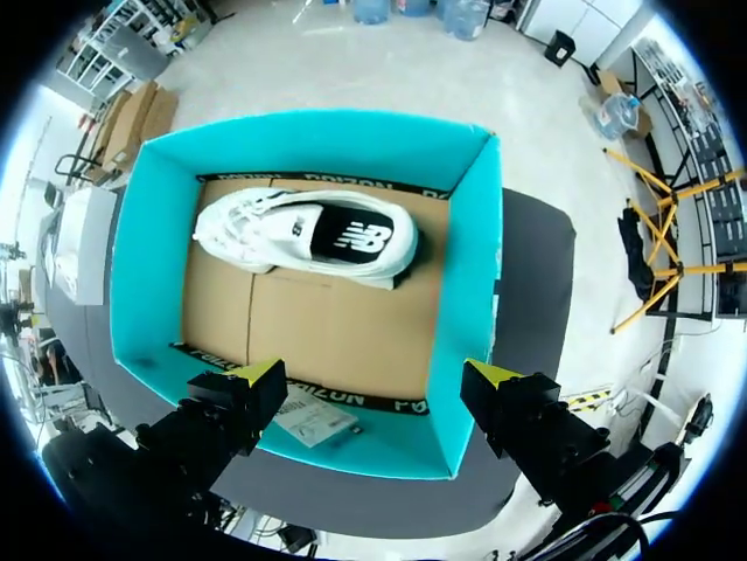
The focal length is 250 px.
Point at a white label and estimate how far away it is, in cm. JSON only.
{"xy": [305, 415], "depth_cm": 21.9}
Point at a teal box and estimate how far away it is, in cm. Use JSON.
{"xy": [432, 157], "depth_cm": 21.4}
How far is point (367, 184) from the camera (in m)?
0.302
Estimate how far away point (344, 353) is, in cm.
30.4
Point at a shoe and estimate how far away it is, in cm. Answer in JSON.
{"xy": [348, 234], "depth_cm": 26.3}
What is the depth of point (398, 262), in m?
0.207
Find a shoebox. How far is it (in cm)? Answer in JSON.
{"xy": [379, 353], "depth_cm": 30.2}
